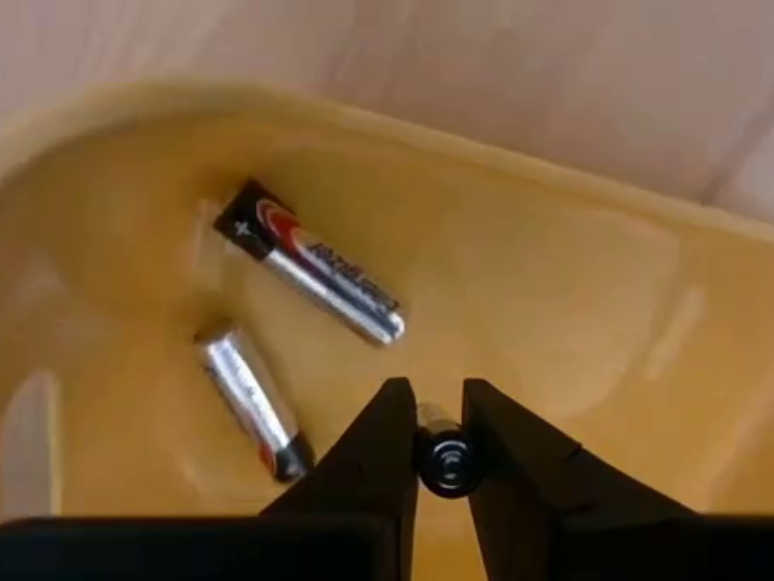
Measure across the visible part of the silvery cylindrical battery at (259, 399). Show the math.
Actual size ≈ 1.3 cm
Edges: (235, 415), (277, 389)
Size in pixels = √((277 − 235)² + (415 − 389)²) = 49 px
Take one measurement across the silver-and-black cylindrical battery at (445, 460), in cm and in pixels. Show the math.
Actual size ≈ 1.5 cm
Edges: (417, 415), (466, 493)
Size in pixels = √((466 − 417)² + (493 − 415)²) = 92 px
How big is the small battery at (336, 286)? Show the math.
Actual size ≈ 5.3 cm
Edges: (231, 201), (398, 337)
Size in pixels = √((398 − 231)² + (337 − 201)²) = 215 px
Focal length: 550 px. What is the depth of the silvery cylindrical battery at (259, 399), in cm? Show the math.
Depth = focal length × actual size / size in pixels = 550 × 1.3 / 49 = 14.6 cm
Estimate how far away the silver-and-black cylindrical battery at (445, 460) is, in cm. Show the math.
Depth = focal length × actual size / size in pixels = 550 × 1.5 / 92 = 9.0 cm
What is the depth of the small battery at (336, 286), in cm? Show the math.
Depth = focal length × actual size / size in pixels = 550 × 5.3 / 215 = 13.6 cm
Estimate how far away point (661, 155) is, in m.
0.136
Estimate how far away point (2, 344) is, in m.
0.143
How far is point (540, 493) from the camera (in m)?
0.063
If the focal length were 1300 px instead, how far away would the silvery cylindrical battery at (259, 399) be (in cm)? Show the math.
Depth = focal length × actual size / size in pixels = 1300 × 1.3 / 49 = 34.5 cm
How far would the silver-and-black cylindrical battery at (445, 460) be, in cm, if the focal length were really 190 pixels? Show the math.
Depth = focal length × actual size / size in pixels = 190 × 1.5 / 92 = 3.1 cm
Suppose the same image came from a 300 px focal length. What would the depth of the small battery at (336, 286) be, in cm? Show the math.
Depth = focal length × actual size / size in pixels = 300 × 5.3 / 215 = 7.4 cm
